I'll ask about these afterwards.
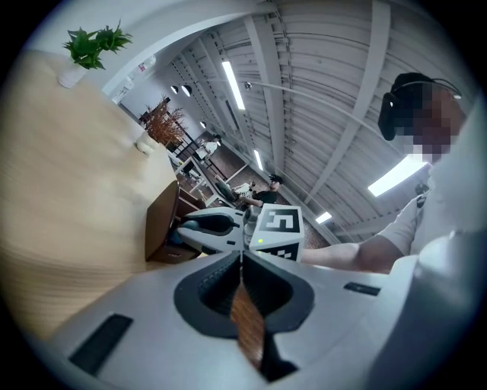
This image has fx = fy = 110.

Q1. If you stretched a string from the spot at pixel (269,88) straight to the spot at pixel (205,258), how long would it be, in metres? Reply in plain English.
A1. 2.49 meters or so.

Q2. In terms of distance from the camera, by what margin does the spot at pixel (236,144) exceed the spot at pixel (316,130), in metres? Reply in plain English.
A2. 2.61 meters.

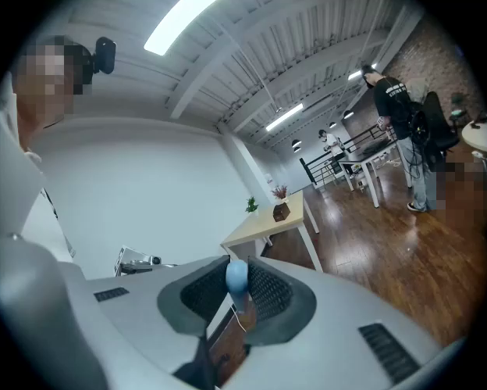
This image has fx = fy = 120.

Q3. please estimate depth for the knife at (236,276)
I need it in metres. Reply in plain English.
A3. 0.09 meters or so.

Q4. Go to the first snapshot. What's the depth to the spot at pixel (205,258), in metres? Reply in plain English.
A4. 0.08 meters from the camera.

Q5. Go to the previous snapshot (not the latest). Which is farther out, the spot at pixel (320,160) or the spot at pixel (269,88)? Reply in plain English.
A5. The spot at pixel (320,160) is farther.

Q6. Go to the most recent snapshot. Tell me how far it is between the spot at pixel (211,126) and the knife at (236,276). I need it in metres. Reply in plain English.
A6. They're about 2.56 meters apart.

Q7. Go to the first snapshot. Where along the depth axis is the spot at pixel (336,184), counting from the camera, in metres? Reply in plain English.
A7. The depth is 2.28 meters.

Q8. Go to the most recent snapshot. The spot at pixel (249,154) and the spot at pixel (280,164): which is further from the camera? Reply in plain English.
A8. Farther: the spot at pixel (280,164)

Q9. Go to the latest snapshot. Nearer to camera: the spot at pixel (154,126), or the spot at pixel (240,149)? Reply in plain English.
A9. The spot at pixel (154,126) is closer.

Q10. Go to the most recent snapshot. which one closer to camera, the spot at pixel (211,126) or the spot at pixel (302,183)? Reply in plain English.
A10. The spot at pixel (211,126) is closest.

